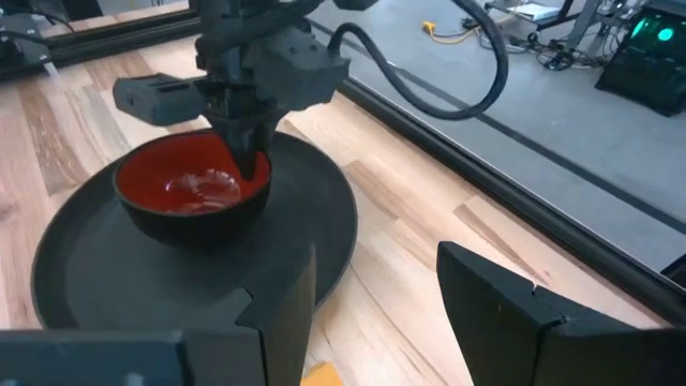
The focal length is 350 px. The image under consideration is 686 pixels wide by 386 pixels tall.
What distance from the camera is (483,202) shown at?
35.6 cm

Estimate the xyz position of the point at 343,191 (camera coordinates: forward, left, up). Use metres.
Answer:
(0.328, 0.001, 0.004)

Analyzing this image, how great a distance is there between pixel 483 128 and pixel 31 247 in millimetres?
2034

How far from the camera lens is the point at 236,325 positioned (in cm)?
5.8

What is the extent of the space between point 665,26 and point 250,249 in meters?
2.743

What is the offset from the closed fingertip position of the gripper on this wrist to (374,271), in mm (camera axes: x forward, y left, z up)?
(187, -15, -46)

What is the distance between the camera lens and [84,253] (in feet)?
0.927

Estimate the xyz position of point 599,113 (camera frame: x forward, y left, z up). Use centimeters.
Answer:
(211.2, -156.6, 50.5)

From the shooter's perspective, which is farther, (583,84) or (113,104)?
(583,84)

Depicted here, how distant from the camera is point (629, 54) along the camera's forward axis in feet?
7.059

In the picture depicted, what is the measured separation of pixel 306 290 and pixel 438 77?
8.210 feet

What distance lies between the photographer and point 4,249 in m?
0.300

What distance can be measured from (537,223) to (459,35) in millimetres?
2926

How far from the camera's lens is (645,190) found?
1650 millimetres

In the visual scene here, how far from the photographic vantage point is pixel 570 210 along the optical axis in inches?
61.06

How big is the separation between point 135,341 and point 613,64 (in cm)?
295.8

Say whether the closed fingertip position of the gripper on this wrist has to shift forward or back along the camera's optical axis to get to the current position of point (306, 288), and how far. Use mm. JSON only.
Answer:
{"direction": "back", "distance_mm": 23}

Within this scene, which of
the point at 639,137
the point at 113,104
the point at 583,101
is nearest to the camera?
the point at 113,104

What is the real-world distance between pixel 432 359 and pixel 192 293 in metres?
0.188

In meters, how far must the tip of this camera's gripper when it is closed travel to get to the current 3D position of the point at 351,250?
0.173

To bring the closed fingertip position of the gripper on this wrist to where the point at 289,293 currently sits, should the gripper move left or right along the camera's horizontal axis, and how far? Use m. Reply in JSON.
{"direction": "left", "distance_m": 0.022}

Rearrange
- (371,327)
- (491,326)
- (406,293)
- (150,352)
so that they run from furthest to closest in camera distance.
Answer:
(406,293) → (371,327) → (491,326) → (150,352)

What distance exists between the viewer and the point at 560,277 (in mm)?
297

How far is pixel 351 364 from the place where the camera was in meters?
0.245

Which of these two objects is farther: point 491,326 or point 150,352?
point 491,326

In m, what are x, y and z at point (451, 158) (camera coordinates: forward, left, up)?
(0.384, -0.119, 0.041)

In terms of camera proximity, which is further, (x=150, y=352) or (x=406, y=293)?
(x=406, y=293)
